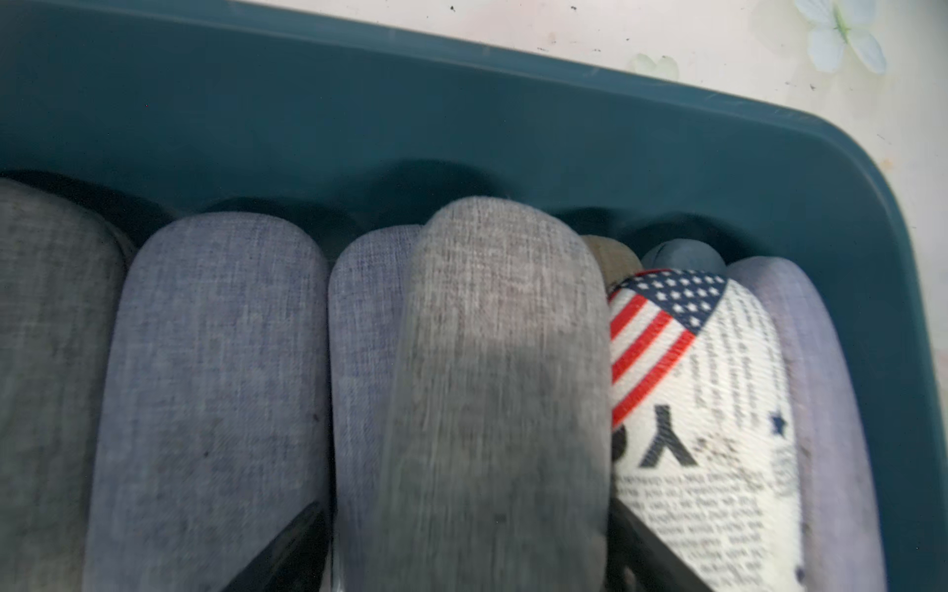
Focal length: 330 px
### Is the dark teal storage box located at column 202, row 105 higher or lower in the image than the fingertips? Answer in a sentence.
The dark teal storage box located at column 202, row 105 is higher in the image.

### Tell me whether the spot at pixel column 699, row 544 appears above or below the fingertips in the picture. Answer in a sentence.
The spot at pixel column 699, row 544 appears below the fingertips in the picture.

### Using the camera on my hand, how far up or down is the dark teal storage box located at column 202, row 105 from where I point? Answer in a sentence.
Offset is 94 millimetres up.

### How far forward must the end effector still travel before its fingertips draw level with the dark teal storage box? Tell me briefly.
39 millimetres from the fingertips.

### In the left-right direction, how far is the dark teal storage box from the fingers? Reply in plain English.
69 millimetres to the left to line up with the dark teal storage box.

